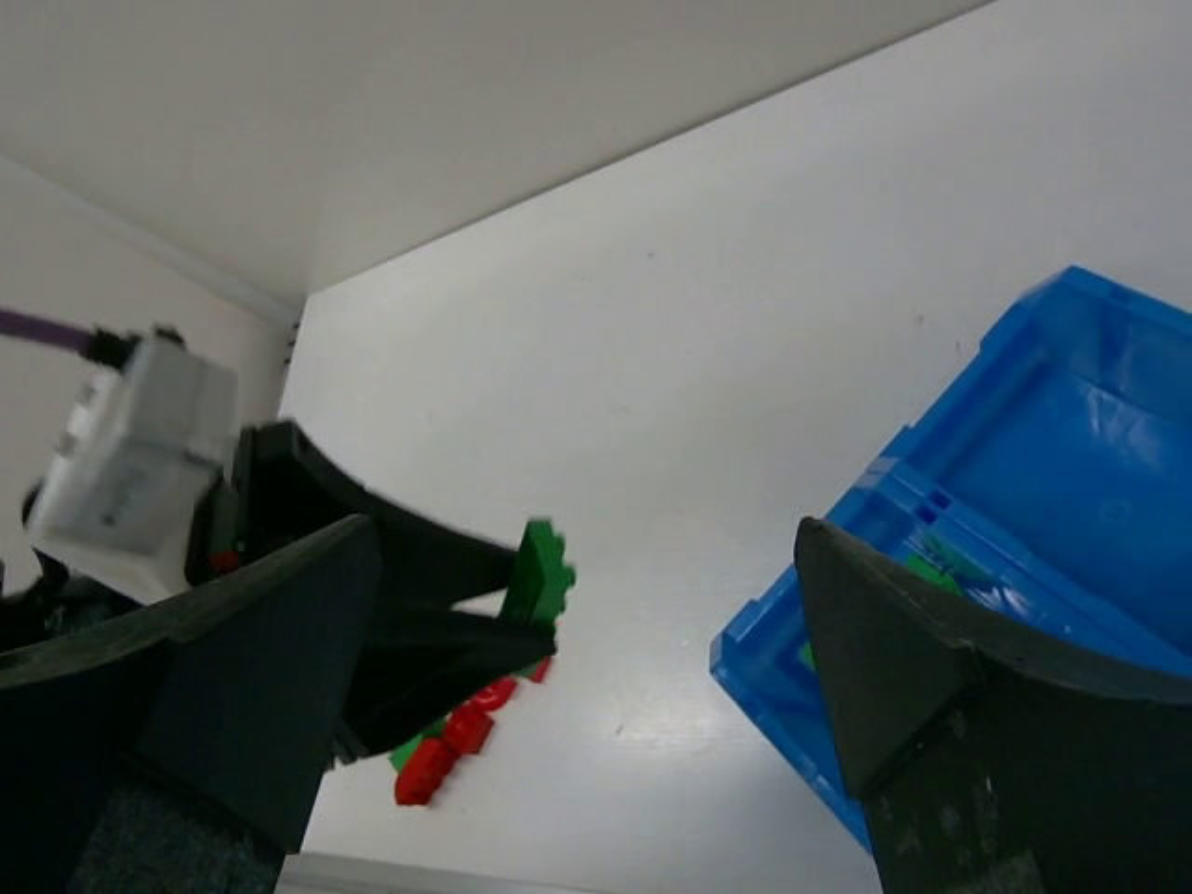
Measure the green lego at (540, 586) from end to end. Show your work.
Real size ~ 3.4 cm
Edge pixels: (531, 618), (555, 534)
Apparent size = sqrt((555 - 531)**2 + (618 - 534)**2) = 87 px
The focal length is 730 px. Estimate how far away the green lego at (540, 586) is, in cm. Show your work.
Distance = focal length * real size / apparent size = 730 * 3.4 / 87 = 28.5 cm
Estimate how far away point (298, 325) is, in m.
1.095
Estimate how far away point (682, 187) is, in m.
0.737
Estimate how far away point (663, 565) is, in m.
0.586
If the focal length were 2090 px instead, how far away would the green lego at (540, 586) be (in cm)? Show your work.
Distance = focal length * real size / apparent size = 2090 * 3.4 / 87 = 81.7 cm
